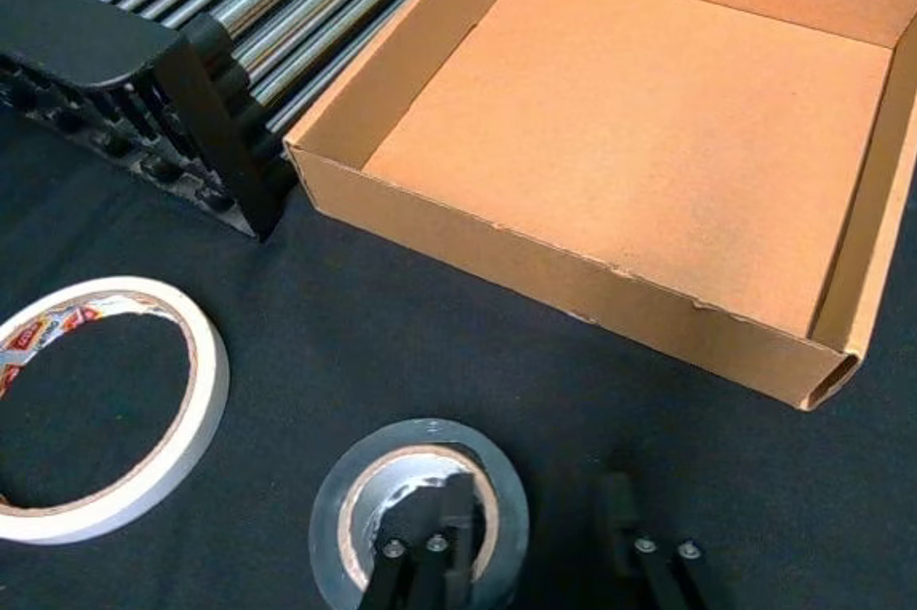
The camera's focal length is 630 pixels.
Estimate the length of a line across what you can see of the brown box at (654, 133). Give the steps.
Physical span ≈ 19.9 cm
Endpoints: (358, 59), (906, 196)
Span in the image = √((906 − 358)² + (196 − 59)²) = 565 px
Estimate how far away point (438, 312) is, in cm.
22.9
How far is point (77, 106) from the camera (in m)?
0.27
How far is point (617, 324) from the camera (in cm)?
21.6
